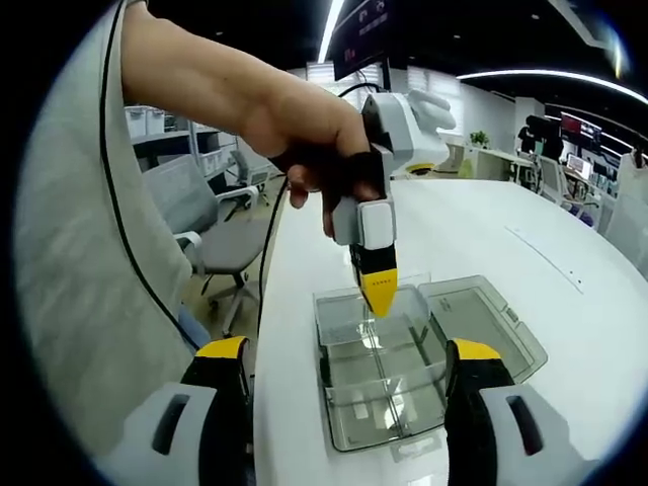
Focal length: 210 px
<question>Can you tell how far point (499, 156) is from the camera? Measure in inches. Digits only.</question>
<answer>100.6</answer>
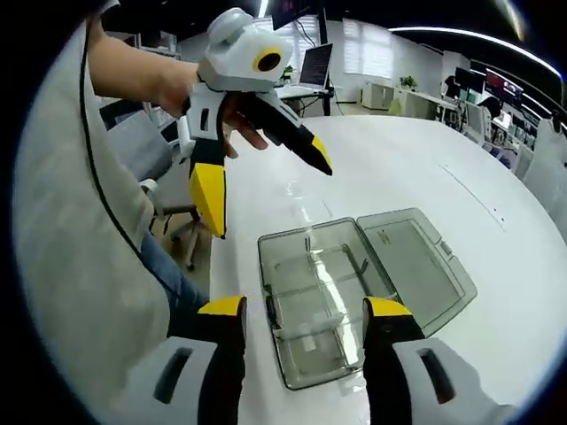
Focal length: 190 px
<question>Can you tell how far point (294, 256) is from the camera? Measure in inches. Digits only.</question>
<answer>9.4</answer>
